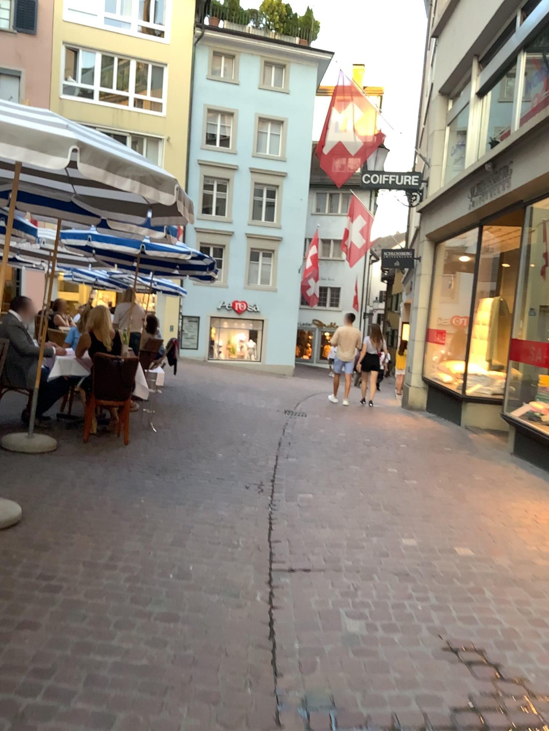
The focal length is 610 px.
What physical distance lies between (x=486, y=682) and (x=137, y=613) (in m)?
1.48

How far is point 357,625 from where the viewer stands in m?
2.81

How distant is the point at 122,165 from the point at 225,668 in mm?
2210

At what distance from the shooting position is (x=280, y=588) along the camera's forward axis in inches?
124

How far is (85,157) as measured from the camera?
275 centimetres

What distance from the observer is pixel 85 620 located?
8.58 feet

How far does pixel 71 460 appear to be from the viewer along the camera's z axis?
4977 millimetres

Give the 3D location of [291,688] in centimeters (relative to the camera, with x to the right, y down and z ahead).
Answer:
(7, 125, 231)

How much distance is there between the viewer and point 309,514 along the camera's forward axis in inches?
171

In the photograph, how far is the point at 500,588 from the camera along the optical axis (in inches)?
129

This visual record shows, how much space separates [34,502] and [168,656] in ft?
6.20

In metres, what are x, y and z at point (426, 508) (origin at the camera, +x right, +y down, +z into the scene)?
(1.13, 1.12, 4.53)

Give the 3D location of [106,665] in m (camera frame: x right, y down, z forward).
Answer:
(-0.63, 1.17, 2.31)

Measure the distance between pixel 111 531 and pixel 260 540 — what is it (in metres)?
0.91

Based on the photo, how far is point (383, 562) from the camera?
11.7 ft

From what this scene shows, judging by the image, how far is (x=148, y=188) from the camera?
2943 mm
